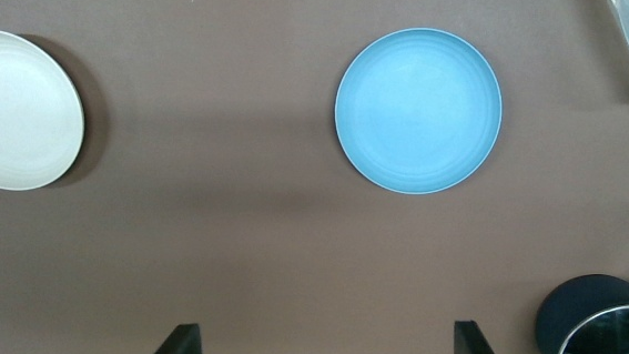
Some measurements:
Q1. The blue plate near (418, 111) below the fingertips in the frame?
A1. No.

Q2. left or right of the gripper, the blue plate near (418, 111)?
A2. Pretty sure it's right.

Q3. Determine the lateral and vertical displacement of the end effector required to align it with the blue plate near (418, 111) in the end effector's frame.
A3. The gripper should go 0.091 m to the right and 0.091 m up.

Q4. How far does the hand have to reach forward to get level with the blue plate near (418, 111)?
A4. Looks like 0.386 m.

